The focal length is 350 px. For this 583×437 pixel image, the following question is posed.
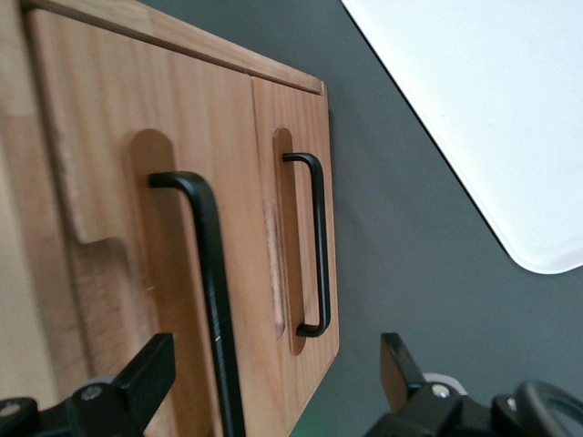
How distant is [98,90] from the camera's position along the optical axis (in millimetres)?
148

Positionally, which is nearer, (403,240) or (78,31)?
(78,31)

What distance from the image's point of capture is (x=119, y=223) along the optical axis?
0.156m

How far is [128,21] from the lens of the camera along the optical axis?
0.163m

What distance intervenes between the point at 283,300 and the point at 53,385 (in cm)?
19.3

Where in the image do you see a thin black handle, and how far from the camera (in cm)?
(208,264), 15.9 cm

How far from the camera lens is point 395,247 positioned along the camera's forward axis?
40.7 cm

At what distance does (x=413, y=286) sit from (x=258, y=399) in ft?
0.743

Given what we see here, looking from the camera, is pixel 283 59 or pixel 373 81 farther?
pixel 283 59

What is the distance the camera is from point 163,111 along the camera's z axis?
0.180 meters

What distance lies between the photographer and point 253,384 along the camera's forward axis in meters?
0.259

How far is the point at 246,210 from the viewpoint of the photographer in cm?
25.3

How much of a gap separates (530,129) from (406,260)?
0.589 ft

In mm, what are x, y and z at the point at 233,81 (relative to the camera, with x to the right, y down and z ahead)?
(-43, -94, 240)

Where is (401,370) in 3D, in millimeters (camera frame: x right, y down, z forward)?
(33, 47, 109)

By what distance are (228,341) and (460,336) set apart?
1.063 feet

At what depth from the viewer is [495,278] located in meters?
0.368

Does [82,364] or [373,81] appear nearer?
[82,364]
